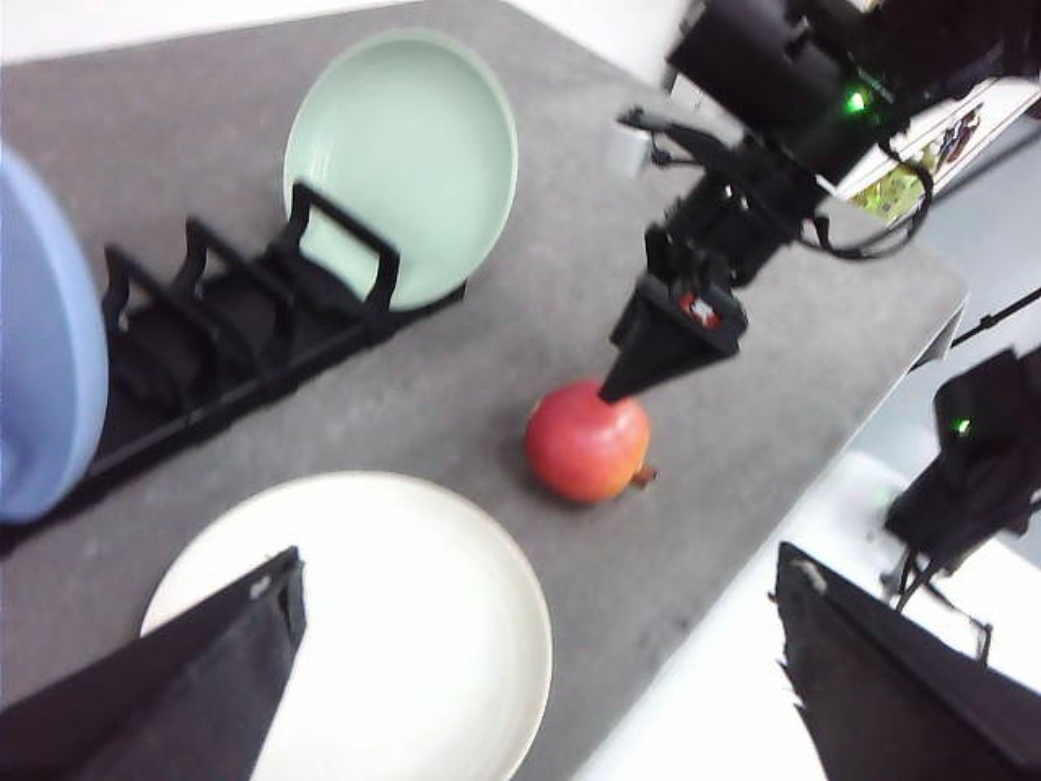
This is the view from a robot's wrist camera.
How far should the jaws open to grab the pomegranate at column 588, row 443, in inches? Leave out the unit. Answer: 3.2
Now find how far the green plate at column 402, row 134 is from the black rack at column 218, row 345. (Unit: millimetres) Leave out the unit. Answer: 234
